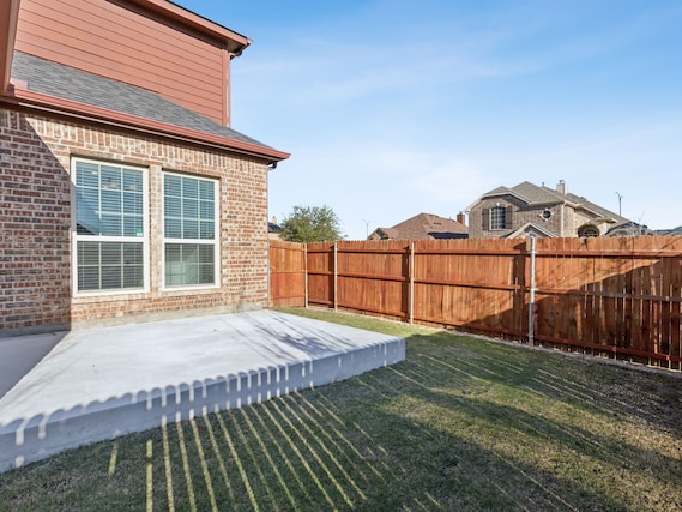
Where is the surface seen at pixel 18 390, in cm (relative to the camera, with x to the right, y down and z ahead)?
(-258, 108, 302)

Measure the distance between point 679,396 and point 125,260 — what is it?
24.7ft

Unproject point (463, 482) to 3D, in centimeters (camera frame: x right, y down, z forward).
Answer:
(80, 148, 242)

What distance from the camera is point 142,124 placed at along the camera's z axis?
5.62m

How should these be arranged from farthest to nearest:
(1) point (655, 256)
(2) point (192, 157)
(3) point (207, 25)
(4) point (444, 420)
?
1. (3) point (207, 25)
2. (2) point (192, 157)
3. (1) point (655, 256)
4. (4) point (444, 420)

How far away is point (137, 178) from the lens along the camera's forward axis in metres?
5.84

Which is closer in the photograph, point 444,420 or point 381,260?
point 444,420

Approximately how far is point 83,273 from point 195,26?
6359 millimetres

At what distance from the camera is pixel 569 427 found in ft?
10.9

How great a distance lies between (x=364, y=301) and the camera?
9788 millimetres

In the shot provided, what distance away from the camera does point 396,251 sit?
905 centimetres

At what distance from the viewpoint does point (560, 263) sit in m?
6.36

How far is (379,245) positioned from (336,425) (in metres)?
6.58

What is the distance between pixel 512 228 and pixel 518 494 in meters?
29.8

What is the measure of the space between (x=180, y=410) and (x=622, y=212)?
66.9 ft

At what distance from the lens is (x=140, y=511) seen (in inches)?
81.0

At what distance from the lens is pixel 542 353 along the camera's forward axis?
616 centimetres

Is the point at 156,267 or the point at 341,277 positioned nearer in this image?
the point at 156,267

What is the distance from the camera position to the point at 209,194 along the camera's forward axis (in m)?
6.72

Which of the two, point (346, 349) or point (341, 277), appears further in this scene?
point (341, 277)

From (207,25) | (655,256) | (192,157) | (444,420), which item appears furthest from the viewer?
(207,25)

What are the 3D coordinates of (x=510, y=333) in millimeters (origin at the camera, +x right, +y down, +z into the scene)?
(3184, 1468, 6949)

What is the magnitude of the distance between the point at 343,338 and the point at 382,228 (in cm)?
3379
